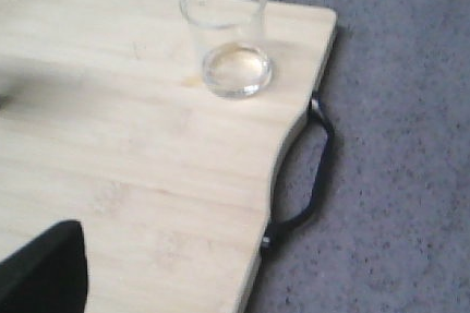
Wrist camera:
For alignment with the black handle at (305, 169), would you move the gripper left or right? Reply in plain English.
The black handle at (305, 169)? right.

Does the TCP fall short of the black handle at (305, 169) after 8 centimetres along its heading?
Yes.

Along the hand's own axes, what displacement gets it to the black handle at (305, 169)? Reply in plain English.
Move 1.1 centimetres right, 7.1 centimetres down and 17.8 centimetres forward.

